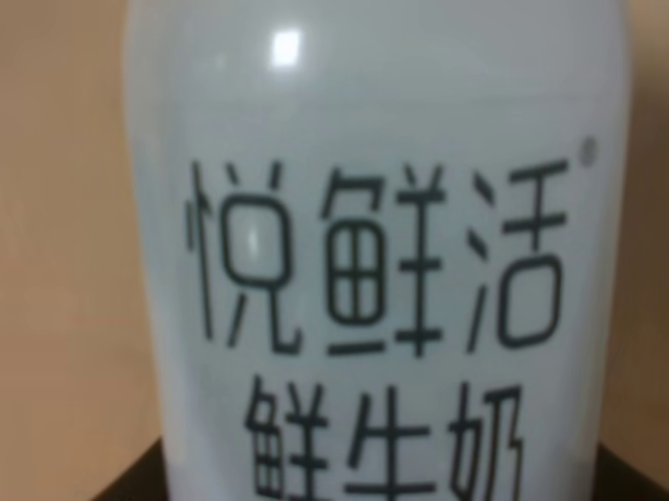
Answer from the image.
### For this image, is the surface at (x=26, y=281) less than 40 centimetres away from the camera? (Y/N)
Y

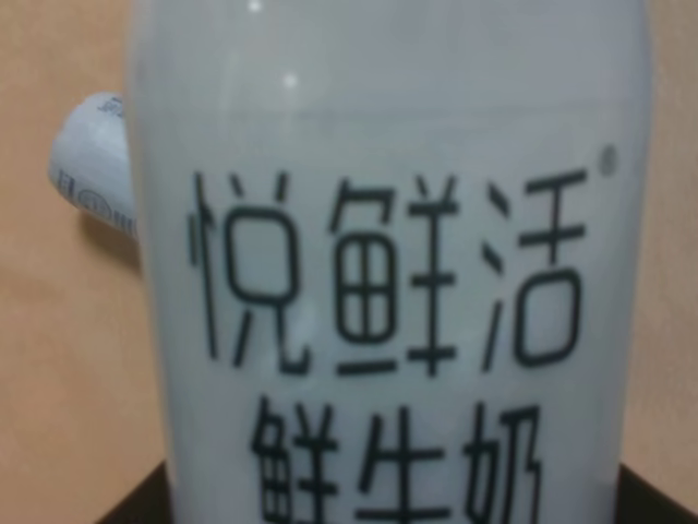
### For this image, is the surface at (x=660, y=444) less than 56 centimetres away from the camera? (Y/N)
Y

